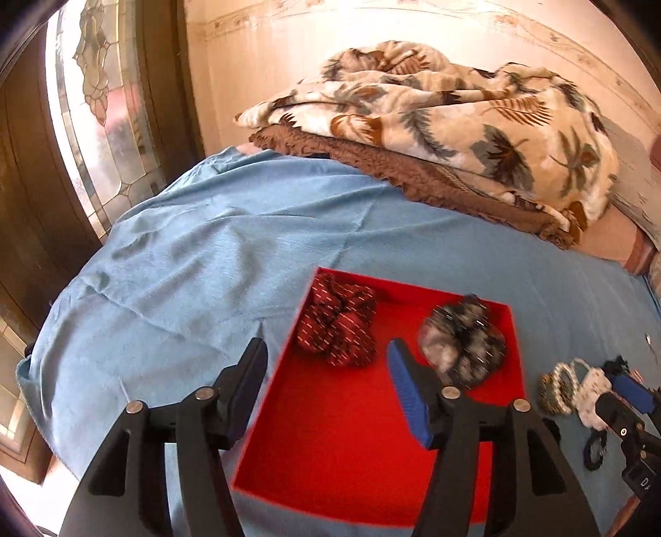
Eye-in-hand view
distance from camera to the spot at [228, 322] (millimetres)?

265 millimetres

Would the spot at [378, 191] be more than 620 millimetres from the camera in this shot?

no

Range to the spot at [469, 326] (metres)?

0.210 metres

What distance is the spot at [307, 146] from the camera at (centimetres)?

54.4 centimetres

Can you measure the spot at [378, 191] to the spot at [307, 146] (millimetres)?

224 millimetres

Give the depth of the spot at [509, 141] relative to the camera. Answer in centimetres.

32.2 centimetres

